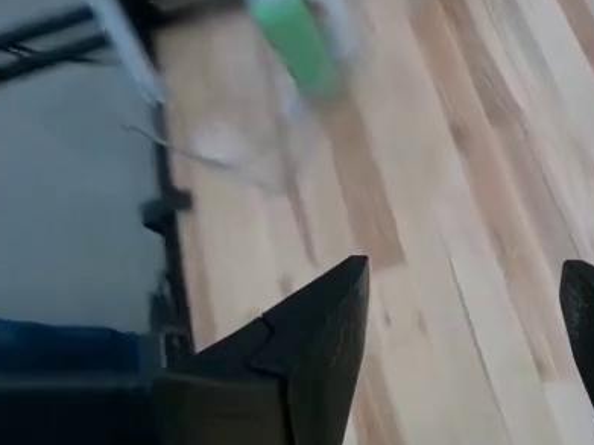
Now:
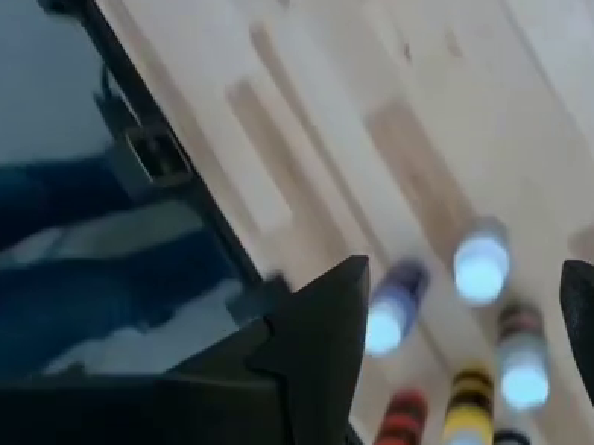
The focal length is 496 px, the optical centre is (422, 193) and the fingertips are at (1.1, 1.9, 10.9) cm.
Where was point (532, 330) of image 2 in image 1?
out of view
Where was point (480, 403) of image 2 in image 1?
out of view
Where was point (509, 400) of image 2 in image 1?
out of view
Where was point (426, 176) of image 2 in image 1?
[377, 423]
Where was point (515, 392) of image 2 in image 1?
out of view
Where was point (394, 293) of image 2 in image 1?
out of view
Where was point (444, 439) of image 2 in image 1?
out of view
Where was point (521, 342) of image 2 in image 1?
out of view
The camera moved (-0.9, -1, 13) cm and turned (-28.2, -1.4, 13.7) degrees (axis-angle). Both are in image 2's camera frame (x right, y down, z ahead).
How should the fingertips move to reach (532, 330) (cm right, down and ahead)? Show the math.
In image 1: out of view, so can't triangulate
Depth ≈ 32.7 cm
Right of the camera = (x - centre x) × depth / focal length = (532 - 422) × 32.7 / 496 = 7.3 cm
Down from the camera = (y - centre y) × depth / focal length = (330 - 193) × 32.7 / 496 = 9.0 cm
From the fingertips = (right, down, depth) - fingertips = (7.3, 9.0, 32.7) - (1.1, 1.9, 10.9) = (6.2, 7.1, 21.8) cm
If I closed now, would that point be between the fingertips? no
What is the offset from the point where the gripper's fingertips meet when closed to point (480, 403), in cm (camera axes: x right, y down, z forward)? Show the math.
In image 1: out of view, so can't triangulate
Depth ≈ 34.0 cm
Right of the camera = (x - centre x) × depth / focal length = (480 - 422) × 34.0 / 496 = 4.0 cm
Down from the camera = (y - centre y) × depth / focal length = (403 - 193) × 34.0 / 496 = 14.4 cm
From the fingertips = (right, down, depth) - fingertips = (4.0, 14.4, 34.0) - (1.1, 1.9, 10.9) = (2.9, 12.5, 23.1) cm
If I closed now, would that point be between the fingertips? no
